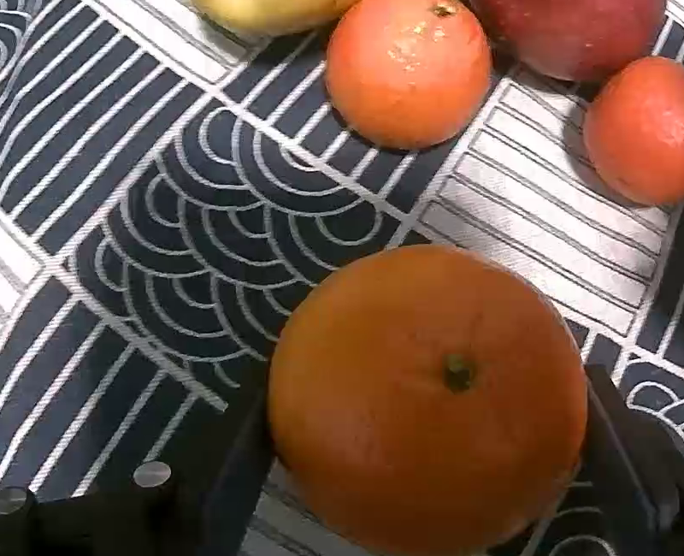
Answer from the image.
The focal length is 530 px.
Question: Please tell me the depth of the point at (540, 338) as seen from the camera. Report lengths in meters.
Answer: 0.089 m

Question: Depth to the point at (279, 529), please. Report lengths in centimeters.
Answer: 12.4 cm

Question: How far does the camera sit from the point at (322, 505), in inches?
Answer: 3.5 in

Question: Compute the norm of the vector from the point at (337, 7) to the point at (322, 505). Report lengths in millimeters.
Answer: 122 mm

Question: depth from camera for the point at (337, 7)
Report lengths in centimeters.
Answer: 13.0 cm

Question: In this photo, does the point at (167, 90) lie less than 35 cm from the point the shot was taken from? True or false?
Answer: True

